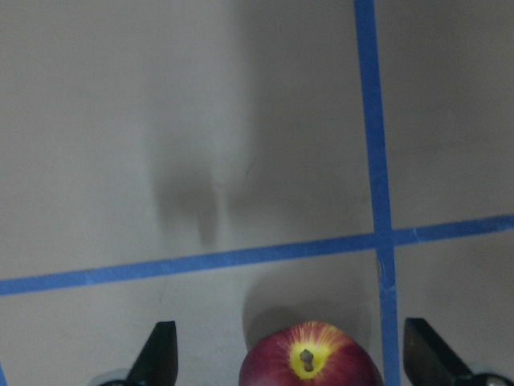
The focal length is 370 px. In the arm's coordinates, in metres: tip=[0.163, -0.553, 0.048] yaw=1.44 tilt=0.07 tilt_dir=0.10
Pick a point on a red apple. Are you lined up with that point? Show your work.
Red apple: pixel (311, 353)
Where the gripper would land: (279, 275)
Offset right in the picture: about 0.012 m
Offset up in the picture: about -0.026 m
Picture right, in the arm's axes = (cos(yaw), sin(yaw)) = (cos(1.44), sin(1.44)) = (0.130, 0.991)
Picture up, in the arm's axes = (-sin(yaw), cos(yaw)) = (-0.991, 0.130)
Move = offset right * picture right + offset up * picture up = 0.012 * (0.130, 0.991) + (-0.026) * (-0.991, 0.130) = (0.027, 0.009) m
New position = tip + move = (0.163, -0.553) + (0.027, 0.009) = (0.190, -0.544) m
Length of the move = sqrt(0.027^2 + 0.009^2) = 0.028 m
Lined up (within 0.02 m)? 0.028 >= 0.02, so no
